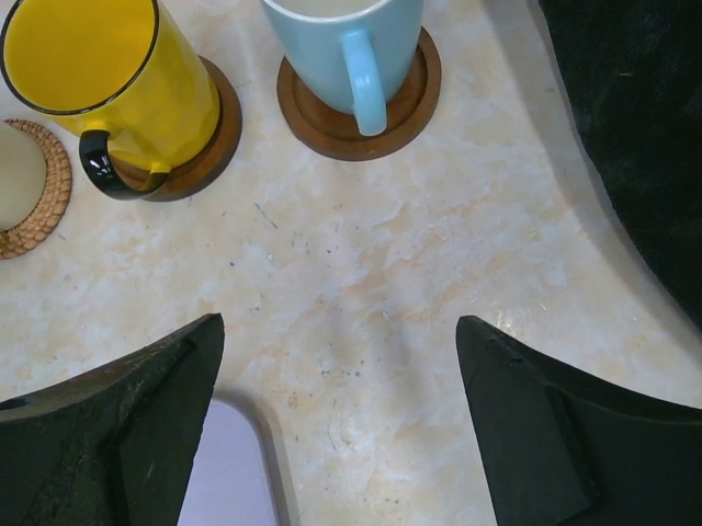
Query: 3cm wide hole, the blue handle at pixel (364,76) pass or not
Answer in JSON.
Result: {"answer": true}
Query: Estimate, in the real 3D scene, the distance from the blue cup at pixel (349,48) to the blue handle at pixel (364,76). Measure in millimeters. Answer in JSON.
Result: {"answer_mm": 15}
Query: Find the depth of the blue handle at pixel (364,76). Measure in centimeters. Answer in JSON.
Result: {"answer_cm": 18.0}
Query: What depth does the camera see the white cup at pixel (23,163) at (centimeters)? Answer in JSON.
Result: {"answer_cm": 29.1}
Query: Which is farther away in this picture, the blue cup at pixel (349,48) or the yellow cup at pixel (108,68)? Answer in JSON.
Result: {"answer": "yellow cup"}
